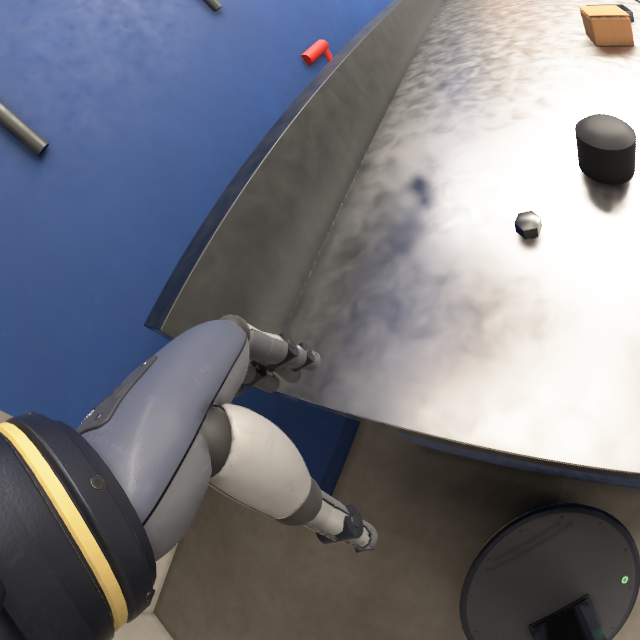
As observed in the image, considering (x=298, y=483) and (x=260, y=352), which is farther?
(x=260, y=352)

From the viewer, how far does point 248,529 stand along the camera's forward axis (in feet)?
4.674

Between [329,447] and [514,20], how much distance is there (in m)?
1.956

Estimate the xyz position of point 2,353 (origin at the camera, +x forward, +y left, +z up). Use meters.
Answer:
(0.443, 0.627, -0.066)

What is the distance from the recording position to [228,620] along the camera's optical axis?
46.16 inches

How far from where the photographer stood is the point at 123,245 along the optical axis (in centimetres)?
63.8

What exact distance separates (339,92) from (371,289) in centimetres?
53.4

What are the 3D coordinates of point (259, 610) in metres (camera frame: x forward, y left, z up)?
(1.140, 0.287, -1.380)

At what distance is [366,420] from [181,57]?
0.980 meters

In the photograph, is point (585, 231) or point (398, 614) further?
point (398, 614)

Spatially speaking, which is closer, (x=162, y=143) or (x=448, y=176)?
(x=448, y=176)

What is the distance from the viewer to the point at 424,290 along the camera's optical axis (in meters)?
0.490

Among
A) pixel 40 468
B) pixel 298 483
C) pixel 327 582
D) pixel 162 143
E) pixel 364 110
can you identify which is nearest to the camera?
pixel 40 468

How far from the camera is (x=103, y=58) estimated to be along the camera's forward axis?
49.7 centimetres

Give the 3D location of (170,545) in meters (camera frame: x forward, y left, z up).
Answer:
(0.065, 0.038, -0.057)

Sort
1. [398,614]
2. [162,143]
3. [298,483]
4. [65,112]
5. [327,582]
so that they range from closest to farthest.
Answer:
1. [298,483]
2. [65,112]
3. [162,143]
4. [398,614]
5. [327,582]

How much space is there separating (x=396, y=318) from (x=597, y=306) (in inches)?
11.58

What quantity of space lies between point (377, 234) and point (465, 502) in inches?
39.11

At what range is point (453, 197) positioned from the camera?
54.7cm

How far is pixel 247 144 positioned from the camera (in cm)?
86.0

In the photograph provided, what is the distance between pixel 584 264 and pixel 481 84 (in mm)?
667

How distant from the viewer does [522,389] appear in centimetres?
33.8

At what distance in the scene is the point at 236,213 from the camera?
1.710ft
